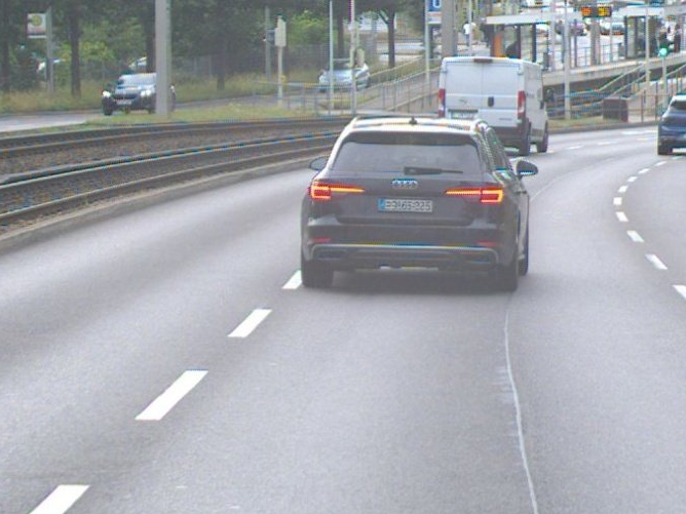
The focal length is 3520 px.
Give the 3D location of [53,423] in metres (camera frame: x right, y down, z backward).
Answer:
(-1.37, 0.78, -16.80)

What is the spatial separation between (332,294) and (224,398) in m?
9.38

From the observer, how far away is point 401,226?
27.4m

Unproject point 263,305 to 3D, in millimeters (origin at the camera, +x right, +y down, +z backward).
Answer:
(-588, 356, -26110)

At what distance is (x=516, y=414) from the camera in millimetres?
17612

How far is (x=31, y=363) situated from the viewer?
20.3m

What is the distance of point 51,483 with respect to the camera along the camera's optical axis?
1431cm

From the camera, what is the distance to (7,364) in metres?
20.3

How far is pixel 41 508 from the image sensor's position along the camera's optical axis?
13309 mm

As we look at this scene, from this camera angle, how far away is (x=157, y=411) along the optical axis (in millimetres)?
17480

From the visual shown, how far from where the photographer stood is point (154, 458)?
1521 cm

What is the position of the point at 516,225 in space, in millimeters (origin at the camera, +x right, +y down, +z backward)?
(1352, -243, -27490)

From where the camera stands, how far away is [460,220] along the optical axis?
27.4m
